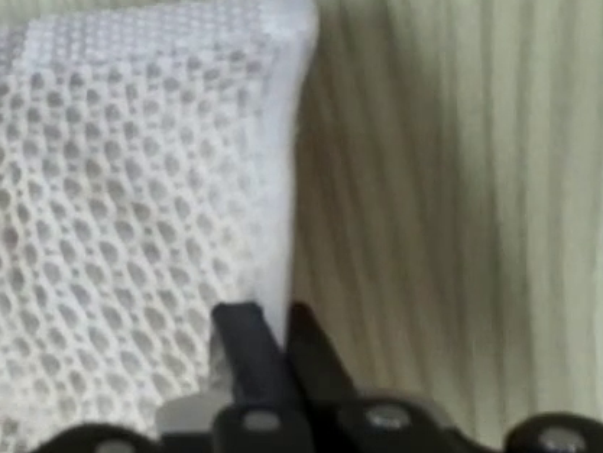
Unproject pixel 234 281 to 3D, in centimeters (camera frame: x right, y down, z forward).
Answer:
(-1.2, 1.0, 18.9)

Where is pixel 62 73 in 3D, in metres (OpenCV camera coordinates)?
(-0.047, -0.031, 0.207)

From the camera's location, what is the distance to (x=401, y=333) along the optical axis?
23.0 centimetres

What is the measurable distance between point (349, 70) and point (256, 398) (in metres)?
0.107

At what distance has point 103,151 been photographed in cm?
19.9

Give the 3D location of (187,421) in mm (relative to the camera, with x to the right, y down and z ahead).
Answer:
(-15, 26, 141)

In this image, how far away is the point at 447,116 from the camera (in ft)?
0.737

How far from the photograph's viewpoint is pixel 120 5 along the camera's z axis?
0.234m

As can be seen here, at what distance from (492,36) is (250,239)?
0.068m

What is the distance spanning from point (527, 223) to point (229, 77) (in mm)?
67

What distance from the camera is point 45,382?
191 mm

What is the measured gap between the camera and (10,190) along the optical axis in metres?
0.197

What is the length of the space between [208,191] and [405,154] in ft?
0.164

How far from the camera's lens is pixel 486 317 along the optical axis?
0.743ft

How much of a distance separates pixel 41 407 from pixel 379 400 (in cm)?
8.1

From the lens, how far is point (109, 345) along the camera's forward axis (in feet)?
0.624

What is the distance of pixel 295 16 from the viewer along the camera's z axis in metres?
0.207
